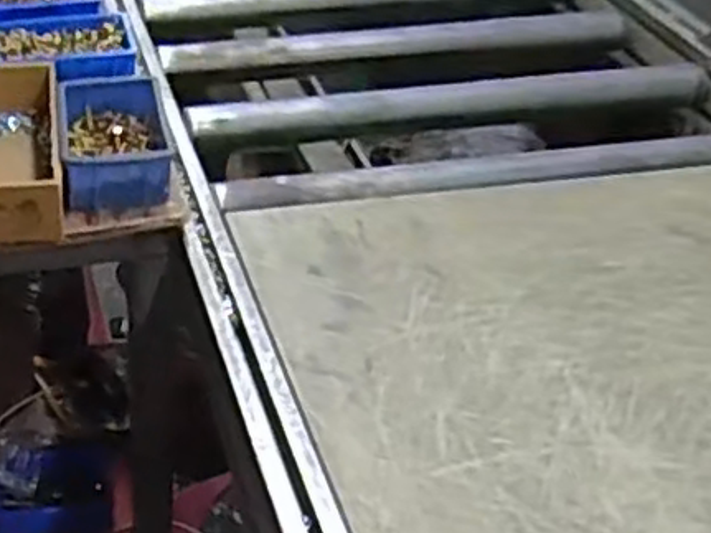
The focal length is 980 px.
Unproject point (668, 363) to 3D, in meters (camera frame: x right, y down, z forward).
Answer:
(0.220, 0.073, 0.785)

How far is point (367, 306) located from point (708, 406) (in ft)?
0.798

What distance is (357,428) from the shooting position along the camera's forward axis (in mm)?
684

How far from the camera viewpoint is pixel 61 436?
1133 mm

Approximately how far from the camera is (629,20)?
4.394 ft

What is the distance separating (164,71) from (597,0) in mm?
631

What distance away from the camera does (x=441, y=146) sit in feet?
5.786

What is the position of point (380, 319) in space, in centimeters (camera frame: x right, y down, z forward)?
(1.6, 4.2, 77.8)

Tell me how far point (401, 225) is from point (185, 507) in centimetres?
54.7

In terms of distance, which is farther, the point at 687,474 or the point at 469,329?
the point at 469,329

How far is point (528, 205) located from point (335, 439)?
364mm

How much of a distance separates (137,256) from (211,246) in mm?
78

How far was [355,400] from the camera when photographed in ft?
2.313

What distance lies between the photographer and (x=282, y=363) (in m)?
0.725

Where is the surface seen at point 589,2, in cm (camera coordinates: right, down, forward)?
(29.5, -34.7, 143.5)

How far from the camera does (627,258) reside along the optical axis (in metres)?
0.889

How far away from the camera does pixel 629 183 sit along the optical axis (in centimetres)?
99.1

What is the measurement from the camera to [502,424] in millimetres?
706

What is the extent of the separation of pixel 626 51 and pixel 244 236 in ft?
2.229
